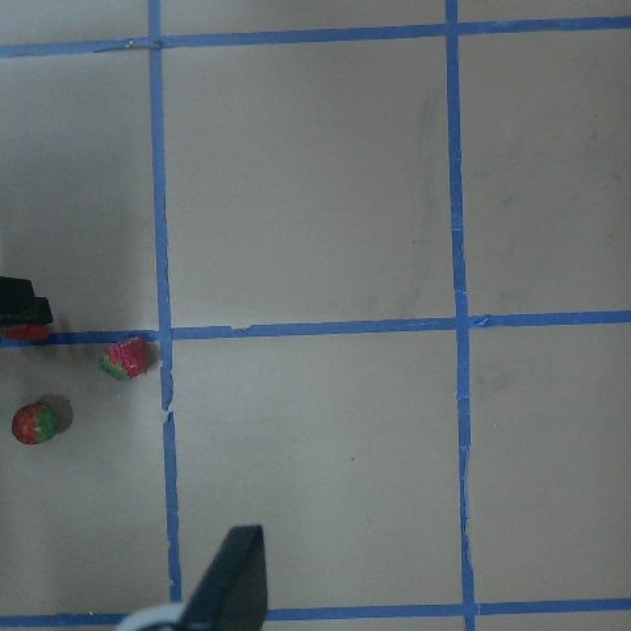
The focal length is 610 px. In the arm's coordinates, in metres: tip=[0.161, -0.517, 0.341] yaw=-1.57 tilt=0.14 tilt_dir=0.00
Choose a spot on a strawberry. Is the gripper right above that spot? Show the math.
Strawberry: pixel (125, 358)
Going straight down, the gripper lands at: (420, 403)
Error right in the picture ≈ -0.228 m
Error up in the picture ≈ 0.043 m
Picture right, in the arm's axes = (cos(yaw), sin(yaw)) = (cos(-1.57), sin(-1.57)) = (0.001, -1.000)
Picture up, in the arm's axes = (-sin(yaw), cos(yaw)) = (1.000, 0.001)
Move = error right × picture right + error up × picture up = -0.228 × (0.001, -1.000) + 0.043 × (1.000, 0.001) = (0.043, 0.228) m
New position = tip + move = (0.161, -0.517) + (0.043, 0.228) = (0.204, -0.289) m
Distance to move = √(0.043² + 0.228²) = 0.232 m
Lined up (within 0.02 m)? 0.232 ≥ 0.02, so no
